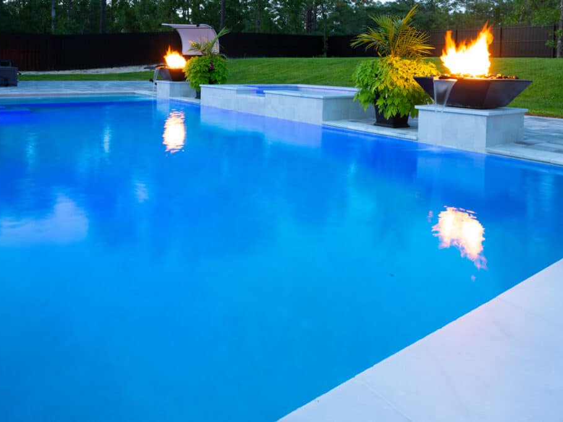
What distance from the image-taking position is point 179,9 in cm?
4191

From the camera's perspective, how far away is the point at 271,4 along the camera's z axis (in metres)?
42.0

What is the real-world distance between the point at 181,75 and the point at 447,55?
11023mm

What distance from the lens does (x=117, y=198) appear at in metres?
5.68

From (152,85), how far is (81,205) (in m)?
19.2

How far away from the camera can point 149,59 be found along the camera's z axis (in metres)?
33.7

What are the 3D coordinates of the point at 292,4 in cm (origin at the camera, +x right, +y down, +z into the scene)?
(72, -1407, 4128)

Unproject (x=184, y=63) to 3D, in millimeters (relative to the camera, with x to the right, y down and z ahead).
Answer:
(-2992, -4557, 18717)

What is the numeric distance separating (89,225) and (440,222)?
2815 mm

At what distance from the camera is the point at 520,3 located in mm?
28796

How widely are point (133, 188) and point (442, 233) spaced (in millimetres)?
3146

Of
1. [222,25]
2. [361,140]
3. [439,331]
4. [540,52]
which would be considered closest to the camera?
[439,331]

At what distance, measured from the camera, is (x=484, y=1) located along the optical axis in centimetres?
4352

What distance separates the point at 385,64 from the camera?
1012cm

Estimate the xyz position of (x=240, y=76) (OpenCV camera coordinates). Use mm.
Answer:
(-1632, -5394, 24267)

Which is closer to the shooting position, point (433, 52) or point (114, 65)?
point (433, 52)

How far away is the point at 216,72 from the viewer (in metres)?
17.1

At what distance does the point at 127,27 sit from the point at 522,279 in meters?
42.5

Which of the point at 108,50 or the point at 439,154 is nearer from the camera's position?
the point at 439,154

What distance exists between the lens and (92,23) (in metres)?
43.2

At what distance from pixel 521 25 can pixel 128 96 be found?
64.8ft

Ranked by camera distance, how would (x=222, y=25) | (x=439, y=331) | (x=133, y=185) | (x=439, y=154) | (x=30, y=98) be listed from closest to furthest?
1. (x=439, y=331)
2. (x=133, y=185)
3. (x=439, y=154)
4. (x=30, y=98)
5. (x=222, y=25)

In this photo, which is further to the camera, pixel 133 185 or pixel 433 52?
pixel 433 52
